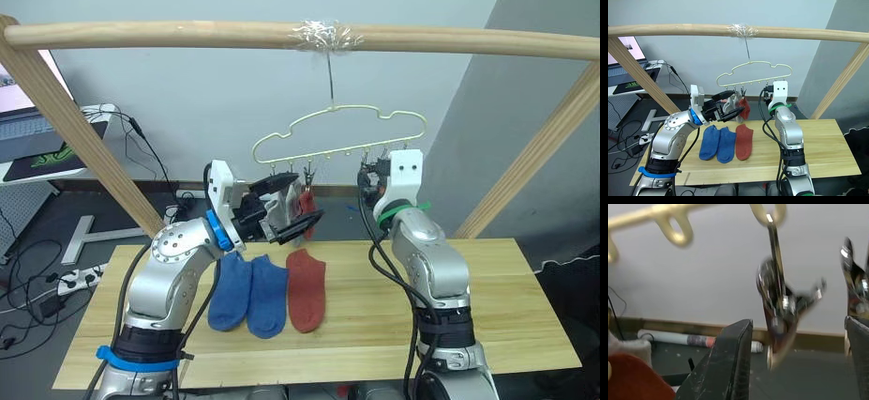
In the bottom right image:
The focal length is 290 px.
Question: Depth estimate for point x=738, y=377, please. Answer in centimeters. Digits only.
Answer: 7.3

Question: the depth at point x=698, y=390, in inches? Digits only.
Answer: 2.7

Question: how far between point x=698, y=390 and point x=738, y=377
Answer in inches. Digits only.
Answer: 0.4

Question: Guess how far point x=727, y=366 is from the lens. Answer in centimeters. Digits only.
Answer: 7.3

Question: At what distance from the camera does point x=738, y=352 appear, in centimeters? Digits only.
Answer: 7.8

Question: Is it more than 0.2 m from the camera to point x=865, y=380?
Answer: nope

